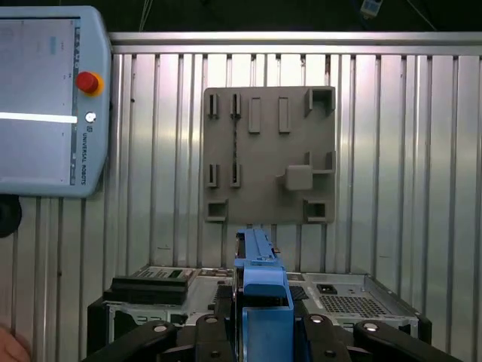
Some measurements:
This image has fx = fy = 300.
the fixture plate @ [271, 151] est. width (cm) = 20.3
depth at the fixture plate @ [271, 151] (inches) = 18.6
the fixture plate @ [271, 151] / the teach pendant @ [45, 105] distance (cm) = 36.4
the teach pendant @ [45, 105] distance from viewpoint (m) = 0.467
